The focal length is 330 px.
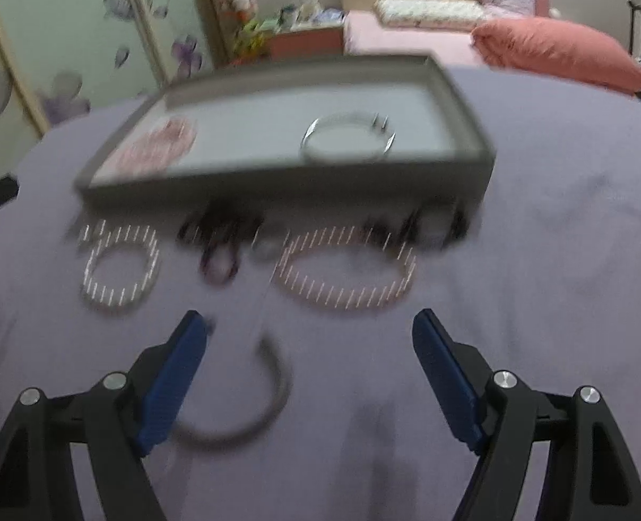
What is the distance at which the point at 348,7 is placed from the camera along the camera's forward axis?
5.195 feet

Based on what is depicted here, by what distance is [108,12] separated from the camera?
82.0 cm

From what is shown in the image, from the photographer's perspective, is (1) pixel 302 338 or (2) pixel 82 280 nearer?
(1) pixel 302 338

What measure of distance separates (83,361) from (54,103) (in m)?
1.065

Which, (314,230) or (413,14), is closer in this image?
(314,230)

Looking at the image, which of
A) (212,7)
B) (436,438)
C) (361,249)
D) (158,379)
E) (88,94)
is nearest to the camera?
(158,379)

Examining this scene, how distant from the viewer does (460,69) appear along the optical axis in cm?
33.0

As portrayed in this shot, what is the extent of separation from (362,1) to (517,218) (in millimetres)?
2081

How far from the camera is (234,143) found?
0.870 ft

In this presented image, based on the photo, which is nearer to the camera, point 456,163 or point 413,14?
point 456,163

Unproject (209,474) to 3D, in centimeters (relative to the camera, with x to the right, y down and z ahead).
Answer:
(-4.7, 9.6, 11.5)

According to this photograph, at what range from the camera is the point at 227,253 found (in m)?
0.191

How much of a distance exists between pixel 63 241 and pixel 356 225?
0.250 m

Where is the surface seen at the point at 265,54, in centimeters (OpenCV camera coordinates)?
(-34.8, -129.7, 175.3)

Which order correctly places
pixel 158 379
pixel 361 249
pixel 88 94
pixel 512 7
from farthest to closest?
pixel 512 7
pixel 88 94
pixel 361 249
pixel 158 379

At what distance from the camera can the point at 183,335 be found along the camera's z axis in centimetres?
9.5

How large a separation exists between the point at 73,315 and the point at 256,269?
136 mm

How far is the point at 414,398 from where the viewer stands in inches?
5.07

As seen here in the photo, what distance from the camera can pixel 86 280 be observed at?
19.2 centimetres

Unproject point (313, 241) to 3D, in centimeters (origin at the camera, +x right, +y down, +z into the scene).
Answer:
(-0.4, -1.1, 18.8)

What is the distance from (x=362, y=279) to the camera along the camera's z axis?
16.9 cm

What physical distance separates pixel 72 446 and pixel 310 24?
2.034 metres

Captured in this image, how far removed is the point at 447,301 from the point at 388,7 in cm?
189.4
